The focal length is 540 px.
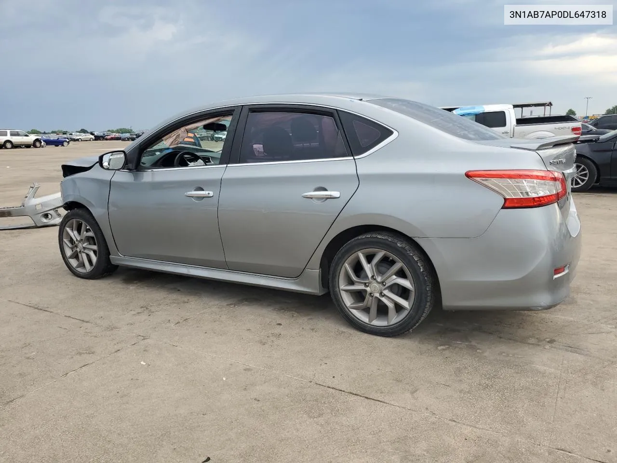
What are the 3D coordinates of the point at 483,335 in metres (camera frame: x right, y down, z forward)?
(1.18, 0.70, 3.62)

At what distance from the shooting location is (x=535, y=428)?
2527mm

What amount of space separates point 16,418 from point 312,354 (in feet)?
5.46

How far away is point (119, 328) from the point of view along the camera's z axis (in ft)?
12.9

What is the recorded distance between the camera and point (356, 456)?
236 centimetres

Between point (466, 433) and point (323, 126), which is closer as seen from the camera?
point (466, 433)

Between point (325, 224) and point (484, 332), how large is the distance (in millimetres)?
1315

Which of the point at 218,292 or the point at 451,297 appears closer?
the point at 451,297

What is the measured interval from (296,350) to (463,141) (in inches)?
66.6

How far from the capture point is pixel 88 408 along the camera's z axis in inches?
110

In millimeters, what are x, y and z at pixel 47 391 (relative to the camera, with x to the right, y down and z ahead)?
(-1455, 895, 3000)

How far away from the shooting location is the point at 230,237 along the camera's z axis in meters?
4.09

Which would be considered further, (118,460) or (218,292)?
(218,292)

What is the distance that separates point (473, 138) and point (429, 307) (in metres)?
1.14

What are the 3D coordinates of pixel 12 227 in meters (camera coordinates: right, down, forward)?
(-4.40, -0.05, 7.97)

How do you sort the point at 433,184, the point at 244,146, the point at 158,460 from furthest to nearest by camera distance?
the point at 244,146
the point at 433,184
the point at 158,460

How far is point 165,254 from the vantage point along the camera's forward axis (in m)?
4.55

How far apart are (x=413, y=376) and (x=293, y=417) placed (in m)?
0.78

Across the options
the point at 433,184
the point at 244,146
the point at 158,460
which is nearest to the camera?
the point at 158,460

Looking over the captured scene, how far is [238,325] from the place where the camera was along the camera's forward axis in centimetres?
391

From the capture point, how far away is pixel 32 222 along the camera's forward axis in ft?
28.4

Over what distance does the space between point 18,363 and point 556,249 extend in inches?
132

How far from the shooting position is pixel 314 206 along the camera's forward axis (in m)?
3.66
